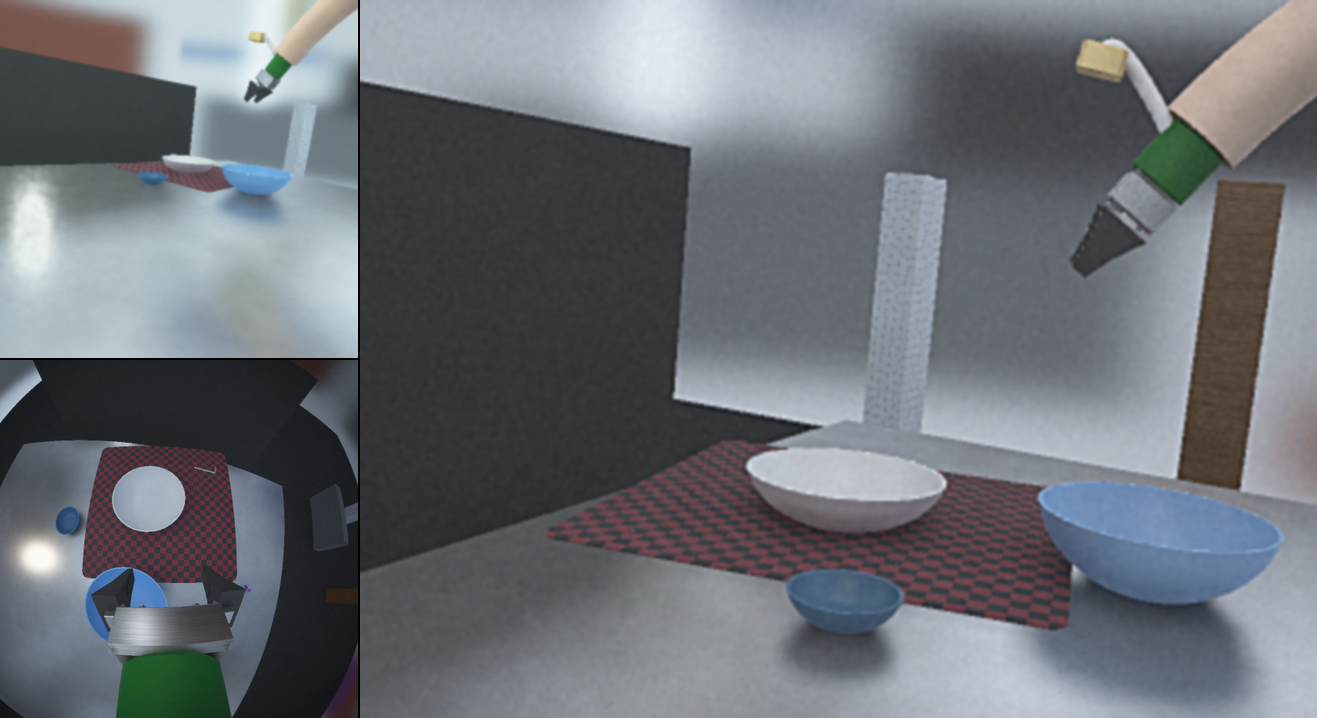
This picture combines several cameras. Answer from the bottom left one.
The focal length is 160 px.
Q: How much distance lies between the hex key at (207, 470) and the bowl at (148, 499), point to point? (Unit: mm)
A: The distance of the hex key at (207, 470) from the bowl at (148, 499) is about 201 mm.
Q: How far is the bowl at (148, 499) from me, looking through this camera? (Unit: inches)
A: Seen from the camera, the bowl at (148, 499) lies at a depth of 16.9 in.
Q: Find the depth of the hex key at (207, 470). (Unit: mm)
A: The z-distance from the camera to the hex key at (207, 470) is 471 mm.
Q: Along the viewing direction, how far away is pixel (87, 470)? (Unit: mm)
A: Pixel (87, 470) has a depth from the camera of 430 mm.
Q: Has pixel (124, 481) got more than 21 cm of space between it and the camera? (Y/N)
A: Y
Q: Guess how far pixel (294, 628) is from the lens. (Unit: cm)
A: Measured from the camera, pixel (294, 628) is 135.9 cm away.
